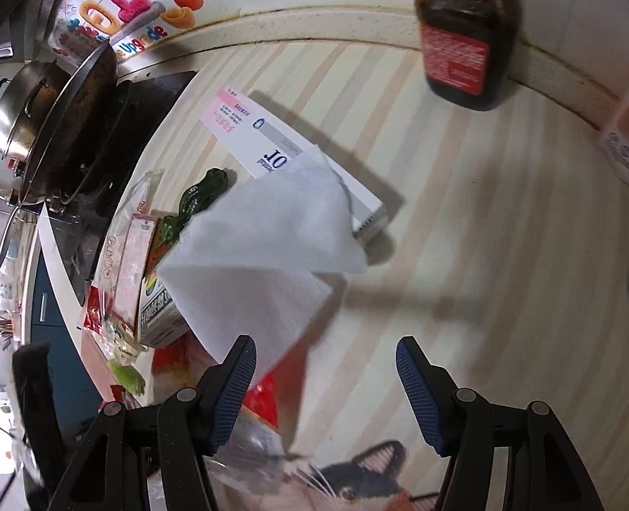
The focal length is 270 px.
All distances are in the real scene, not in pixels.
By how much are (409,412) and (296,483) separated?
0.11 meters

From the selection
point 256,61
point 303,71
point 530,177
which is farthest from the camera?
point 256,61

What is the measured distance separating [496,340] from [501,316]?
1.7cm

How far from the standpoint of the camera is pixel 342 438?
0.16 metres

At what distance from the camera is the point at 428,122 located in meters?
0.19

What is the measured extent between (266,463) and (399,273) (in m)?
0.19

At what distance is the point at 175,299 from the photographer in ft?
0.49

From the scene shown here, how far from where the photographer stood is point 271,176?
173 millimetres

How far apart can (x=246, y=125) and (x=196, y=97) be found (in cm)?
18.0

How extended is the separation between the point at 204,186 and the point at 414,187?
0.18m

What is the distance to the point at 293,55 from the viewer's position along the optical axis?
0.26 metres

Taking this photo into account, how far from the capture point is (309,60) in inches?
9.64

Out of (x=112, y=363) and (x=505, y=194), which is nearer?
(x=505, y=194)

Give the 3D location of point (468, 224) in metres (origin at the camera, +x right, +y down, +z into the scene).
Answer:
(0.105, -0.022, 0.164)

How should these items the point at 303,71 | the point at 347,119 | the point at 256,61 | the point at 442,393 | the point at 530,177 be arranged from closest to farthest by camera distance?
the point at 442,393, the point at 530,177, the point at 347,119, the point at 303,71, the point at 256,61

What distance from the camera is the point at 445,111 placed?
0.605 feet

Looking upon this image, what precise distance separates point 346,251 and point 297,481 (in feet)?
0.61

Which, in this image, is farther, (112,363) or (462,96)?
(112,363)

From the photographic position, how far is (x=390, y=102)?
202 millimetres

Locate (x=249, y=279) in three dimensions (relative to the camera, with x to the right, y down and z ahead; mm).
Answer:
(-41, 15, 168)

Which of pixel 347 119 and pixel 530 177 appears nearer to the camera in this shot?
pixel 530 177

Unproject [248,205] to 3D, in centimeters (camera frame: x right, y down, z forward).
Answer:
(-4.2, -3.2, 16.8)

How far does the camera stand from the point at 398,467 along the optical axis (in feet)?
0.47
